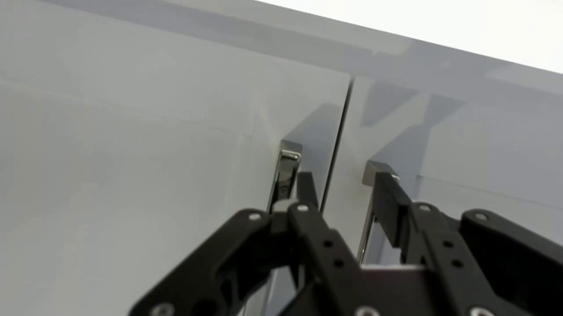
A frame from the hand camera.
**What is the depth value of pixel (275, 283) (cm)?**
23.4cm.

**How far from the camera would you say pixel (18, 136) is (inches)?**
8.8in.

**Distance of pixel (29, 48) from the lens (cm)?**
22.1cm.

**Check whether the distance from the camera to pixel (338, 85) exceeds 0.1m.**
Yes.

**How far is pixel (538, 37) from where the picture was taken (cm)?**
24.6cm.

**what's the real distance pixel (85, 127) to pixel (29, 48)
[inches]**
2.6in.

